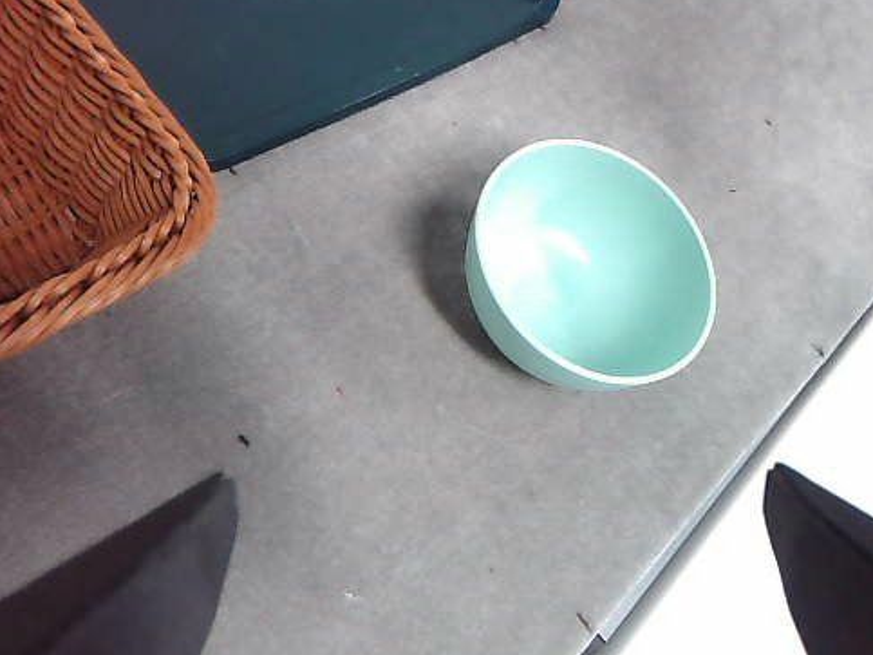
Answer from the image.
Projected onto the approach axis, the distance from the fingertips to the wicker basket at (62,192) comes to twenty-one centimetres.
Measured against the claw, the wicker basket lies left.
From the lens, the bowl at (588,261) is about forty-two centimetres away.
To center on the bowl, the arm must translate right.
